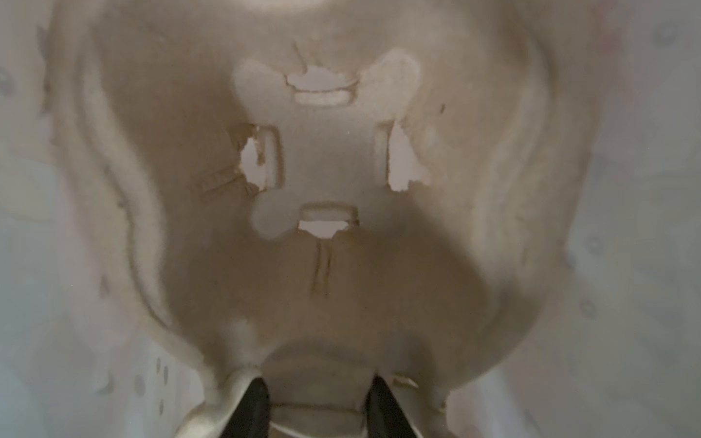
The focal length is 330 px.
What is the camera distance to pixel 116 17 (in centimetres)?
6.1

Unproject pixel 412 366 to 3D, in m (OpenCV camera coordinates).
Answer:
(0.018, 0.043, 0.106)

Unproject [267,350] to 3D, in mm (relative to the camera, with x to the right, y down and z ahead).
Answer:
(-27, 40, 105)

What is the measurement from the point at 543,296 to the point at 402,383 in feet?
0.160

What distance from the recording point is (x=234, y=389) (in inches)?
3.89

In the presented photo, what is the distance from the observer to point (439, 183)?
0.117m

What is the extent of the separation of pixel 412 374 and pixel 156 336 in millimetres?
83

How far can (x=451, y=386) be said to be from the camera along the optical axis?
105 millimetres

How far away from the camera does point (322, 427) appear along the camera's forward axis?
9.2cm

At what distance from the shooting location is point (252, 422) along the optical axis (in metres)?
0.073

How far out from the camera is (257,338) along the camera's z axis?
0.107 meters

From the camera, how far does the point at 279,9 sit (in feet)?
0.223

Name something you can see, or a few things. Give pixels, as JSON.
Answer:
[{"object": "brown pulp cup carrier", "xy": [320, 153]}]
